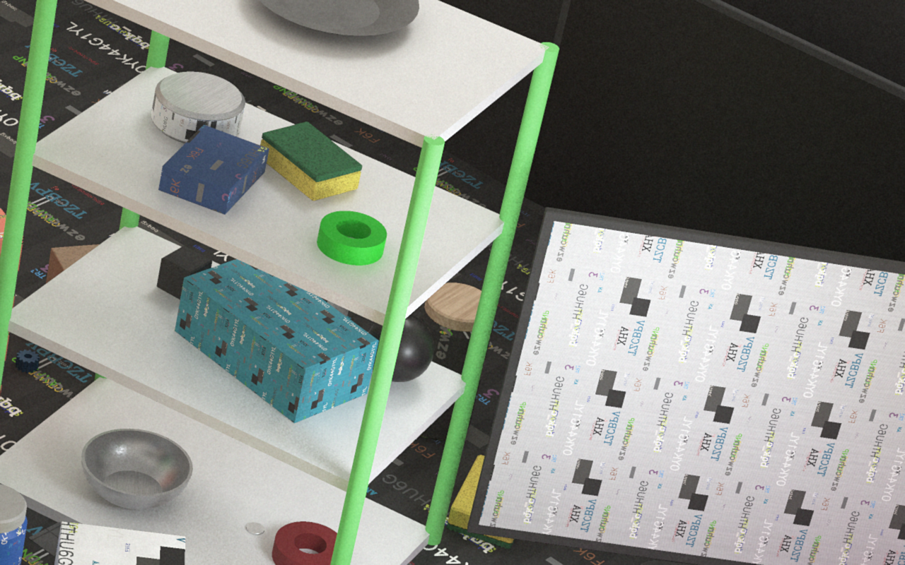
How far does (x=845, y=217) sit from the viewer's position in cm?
338.7

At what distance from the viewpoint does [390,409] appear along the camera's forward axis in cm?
308.2

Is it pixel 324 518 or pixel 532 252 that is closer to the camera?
pixel 324 518

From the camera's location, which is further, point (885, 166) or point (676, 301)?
point (885, 166)

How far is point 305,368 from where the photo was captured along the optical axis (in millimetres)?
2999

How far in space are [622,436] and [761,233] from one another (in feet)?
1.455

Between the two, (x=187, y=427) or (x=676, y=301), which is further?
(x=187, y=427)

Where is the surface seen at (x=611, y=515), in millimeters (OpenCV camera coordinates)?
(152, 223, 3141)

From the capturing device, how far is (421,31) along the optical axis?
9.623 feet

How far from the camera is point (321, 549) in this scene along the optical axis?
317.5 cm

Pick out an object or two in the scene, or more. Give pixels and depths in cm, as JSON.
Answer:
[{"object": "gear", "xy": [27, 361], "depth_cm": 335.3}]

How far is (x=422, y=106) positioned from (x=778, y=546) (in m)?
0.633

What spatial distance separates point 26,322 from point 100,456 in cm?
19.2

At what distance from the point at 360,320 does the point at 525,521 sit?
19.25 inches

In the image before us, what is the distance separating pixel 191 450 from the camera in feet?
10.765

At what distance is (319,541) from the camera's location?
317.4 cm

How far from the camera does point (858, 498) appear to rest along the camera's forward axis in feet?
10.290

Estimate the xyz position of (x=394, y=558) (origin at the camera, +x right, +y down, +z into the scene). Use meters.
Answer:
(-0.057, 0.269, 3.196)
